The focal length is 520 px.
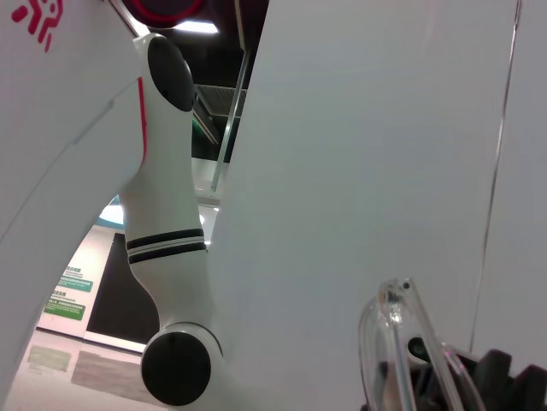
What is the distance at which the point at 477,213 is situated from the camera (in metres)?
0.769

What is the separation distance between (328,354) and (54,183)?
545 millimetres

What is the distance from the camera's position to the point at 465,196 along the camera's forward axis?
2.551 ft

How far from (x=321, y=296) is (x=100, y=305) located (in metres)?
4.107

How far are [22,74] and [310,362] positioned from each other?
0.607m

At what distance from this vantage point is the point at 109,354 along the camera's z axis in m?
4.340

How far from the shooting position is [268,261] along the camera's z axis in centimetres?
79.1

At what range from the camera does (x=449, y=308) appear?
0.735m

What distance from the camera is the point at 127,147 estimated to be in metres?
0.381

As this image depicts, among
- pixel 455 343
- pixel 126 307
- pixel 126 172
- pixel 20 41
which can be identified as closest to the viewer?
pixel 20 41

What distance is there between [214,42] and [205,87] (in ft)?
2.072

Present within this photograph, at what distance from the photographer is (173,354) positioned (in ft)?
1.408

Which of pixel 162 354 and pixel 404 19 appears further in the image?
pixel 404 19

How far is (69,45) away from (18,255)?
0.107 metres

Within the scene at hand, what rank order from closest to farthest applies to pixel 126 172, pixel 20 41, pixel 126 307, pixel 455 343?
pixel 20 41, pixel 126 172, pixel 455 343, pixel 126 307

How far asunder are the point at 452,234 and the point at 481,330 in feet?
0.457

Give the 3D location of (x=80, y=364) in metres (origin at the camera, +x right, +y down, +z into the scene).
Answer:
(-1.642, 1.301, 4.323)

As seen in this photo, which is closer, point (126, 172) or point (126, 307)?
point (126, 172)

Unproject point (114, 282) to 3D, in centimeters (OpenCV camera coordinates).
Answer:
(-142.4, 65.0, 450.8)

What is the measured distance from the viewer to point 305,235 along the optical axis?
794 mm

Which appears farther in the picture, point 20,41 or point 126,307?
point 126,307

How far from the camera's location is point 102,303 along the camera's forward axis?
4480mm

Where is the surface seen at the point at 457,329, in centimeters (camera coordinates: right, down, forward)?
(24.8, 17.0, 72.5)
